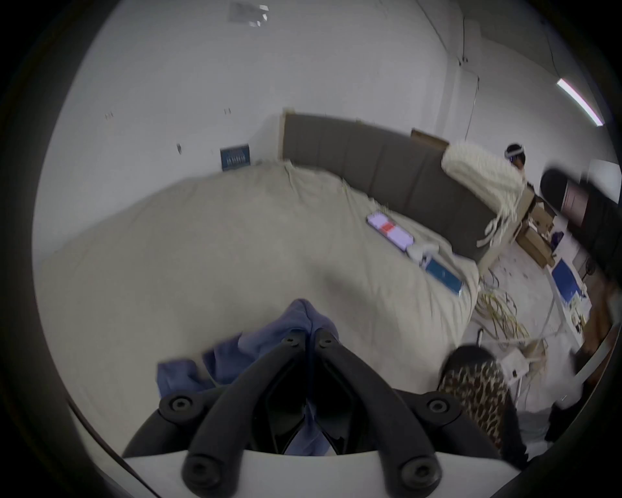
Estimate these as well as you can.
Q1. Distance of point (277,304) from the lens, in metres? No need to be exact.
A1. 0.34 m

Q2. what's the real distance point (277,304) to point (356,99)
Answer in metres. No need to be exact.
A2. 1.69 m

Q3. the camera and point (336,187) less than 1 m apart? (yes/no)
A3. yes

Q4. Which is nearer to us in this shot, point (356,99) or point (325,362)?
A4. point (325,362)

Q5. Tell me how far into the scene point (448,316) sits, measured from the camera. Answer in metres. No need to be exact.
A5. 0.35 m

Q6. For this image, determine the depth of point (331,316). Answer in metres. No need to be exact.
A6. 0.33 m

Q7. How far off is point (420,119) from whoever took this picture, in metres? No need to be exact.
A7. 2.16 m

